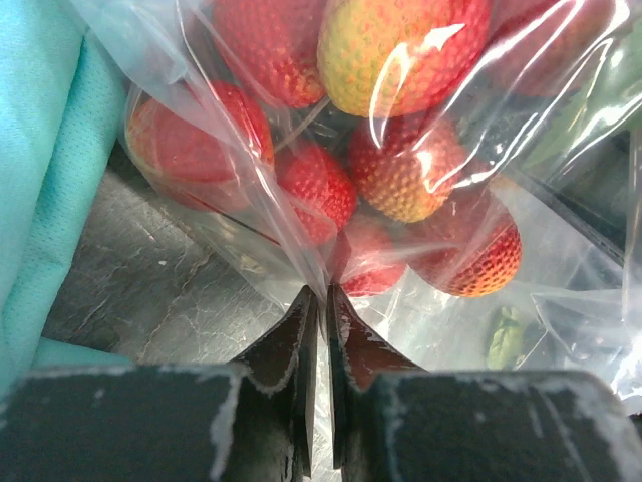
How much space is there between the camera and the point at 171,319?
0.425ft

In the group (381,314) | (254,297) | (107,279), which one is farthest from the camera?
(381,314)

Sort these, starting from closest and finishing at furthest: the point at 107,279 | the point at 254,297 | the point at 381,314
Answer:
the point at 107,279, the point at 254,297, the point at 381,314

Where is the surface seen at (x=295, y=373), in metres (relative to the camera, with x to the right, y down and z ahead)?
(-0.006, 0.024, 0.072)

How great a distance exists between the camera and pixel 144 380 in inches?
1.30

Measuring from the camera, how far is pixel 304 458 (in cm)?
6.4

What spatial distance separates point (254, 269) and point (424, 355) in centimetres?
14.9

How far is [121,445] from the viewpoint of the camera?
0.030m

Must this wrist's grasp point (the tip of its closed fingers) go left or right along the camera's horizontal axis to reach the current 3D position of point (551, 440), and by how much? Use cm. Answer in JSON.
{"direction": "right", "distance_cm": 2.0}

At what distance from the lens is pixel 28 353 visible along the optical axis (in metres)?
0.092

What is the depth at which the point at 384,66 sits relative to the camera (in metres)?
0.107

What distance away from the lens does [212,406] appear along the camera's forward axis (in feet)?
0.104

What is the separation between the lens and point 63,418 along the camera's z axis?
0.031 m

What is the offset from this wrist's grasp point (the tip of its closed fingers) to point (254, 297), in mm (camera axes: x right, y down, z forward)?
(-26, 3, 1)

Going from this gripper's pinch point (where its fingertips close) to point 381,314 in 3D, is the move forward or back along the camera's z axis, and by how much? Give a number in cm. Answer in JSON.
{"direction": "forward", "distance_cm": 5.6}

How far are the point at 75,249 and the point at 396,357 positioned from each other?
0.284 feet

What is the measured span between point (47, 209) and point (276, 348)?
2.56 inches

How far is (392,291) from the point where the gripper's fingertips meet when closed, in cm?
6.8

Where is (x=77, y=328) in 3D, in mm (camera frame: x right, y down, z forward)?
(-71, 25, 111)

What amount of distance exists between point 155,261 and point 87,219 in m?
0.023

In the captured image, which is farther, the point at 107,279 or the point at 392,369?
the point at 107,279

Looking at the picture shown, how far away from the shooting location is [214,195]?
11.8cm

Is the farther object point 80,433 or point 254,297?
point 254,297

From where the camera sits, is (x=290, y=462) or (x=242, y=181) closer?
(x=290, y=462)

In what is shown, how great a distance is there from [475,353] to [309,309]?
0.741ft

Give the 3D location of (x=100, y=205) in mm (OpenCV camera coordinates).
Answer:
(-63, -10, 109)

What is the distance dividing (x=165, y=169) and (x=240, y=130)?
0.080ft
